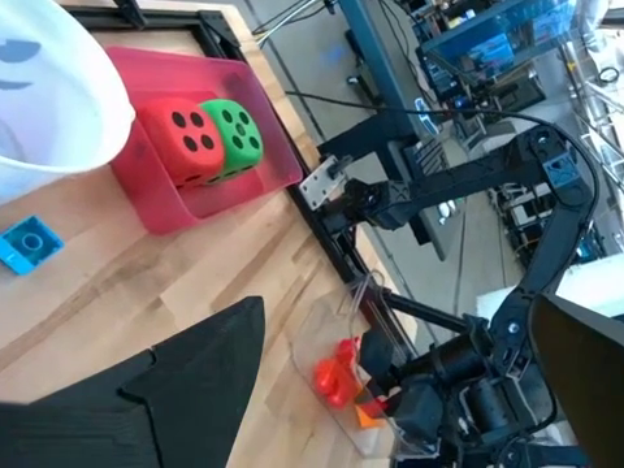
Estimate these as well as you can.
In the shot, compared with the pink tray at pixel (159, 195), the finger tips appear lower.
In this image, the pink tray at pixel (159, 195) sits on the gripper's left.
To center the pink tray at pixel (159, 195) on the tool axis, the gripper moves 21.2 centimetres to the left and 4.5 centimetres down.
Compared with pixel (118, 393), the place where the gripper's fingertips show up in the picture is higher.
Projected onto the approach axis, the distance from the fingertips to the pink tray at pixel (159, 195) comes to 30.1 centimetres.
